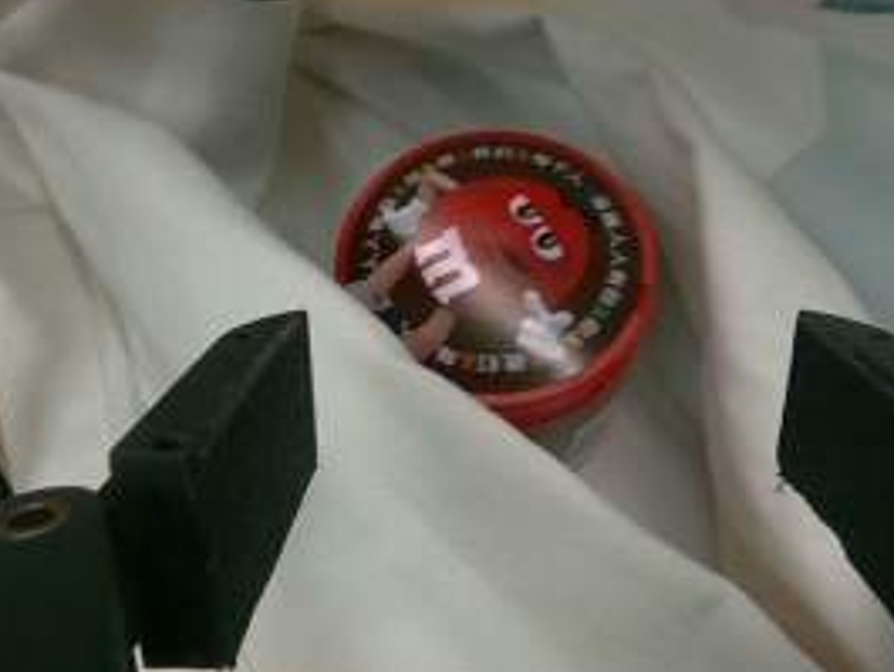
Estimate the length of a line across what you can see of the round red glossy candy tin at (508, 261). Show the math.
Physical size ≈ 6.5 cm
Edges: (378, 175), (636, 347)
Apparent size = √((636 - 378)² + (347 - 175)²) = 310 px
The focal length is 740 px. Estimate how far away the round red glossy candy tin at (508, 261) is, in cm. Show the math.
Distance from the camera = focal length · physical size / apparent size = 740 · 6.5 / 310 = 15.5 cm
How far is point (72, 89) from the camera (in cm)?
17.9
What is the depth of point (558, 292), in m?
0.140
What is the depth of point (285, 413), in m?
0.086
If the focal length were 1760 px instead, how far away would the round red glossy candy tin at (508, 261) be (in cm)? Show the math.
Distance from the camera = focal length · physical size / apparent size = 1760 · 6.5 / 310 = 36.9 cm
